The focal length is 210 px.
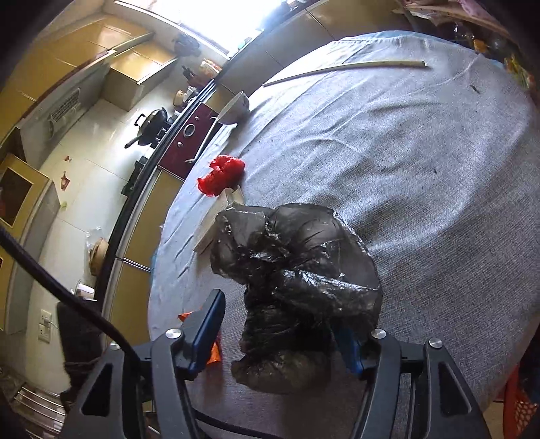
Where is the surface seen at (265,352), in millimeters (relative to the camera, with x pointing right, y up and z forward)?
(-4, -56, 92)

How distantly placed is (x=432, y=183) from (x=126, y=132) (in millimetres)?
1780

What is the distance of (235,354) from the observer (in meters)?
0.18

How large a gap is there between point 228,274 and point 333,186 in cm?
12.1

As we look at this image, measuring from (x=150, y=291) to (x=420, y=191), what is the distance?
590 mm

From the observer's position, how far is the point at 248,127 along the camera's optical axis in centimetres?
42.6

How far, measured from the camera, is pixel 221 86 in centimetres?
119.2

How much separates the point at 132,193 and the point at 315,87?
0.72 metres

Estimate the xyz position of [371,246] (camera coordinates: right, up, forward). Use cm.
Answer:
(6.6, -0.5, 12.9)

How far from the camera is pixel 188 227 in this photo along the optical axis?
42.7 centimetres

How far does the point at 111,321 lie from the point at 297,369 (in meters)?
0.70

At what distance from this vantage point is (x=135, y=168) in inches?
34.28

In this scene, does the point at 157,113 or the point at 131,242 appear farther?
the point at 157,113

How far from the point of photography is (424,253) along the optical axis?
9.8cm

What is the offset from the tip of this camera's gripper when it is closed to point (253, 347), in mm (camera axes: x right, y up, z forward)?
(-11, -17, -37)

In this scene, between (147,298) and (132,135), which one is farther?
(132,135)

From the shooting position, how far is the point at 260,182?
0.27 m

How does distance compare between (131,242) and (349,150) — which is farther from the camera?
(131,242)

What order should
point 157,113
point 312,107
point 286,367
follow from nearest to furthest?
point 286,367, point 312,107, point 157,113

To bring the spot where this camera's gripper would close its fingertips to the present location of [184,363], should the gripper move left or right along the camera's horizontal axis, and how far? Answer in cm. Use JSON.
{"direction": "left", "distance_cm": 3.4}

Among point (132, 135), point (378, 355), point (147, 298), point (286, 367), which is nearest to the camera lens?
point (378, 355)

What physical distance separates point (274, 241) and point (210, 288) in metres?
0.19

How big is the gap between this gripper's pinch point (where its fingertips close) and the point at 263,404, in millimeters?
101

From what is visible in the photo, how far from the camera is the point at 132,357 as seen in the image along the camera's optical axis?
0.184ft

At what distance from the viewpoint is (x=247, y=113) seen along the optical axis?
19.18 inches

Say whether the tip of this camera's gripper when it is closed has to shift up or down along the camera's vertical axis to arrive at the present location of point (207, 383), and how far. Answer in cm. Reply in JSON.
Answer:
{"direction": "down", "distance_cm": 13.0}

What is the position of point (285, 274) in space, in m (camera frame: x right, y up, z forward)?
(0.005, -0.015, 0.086)
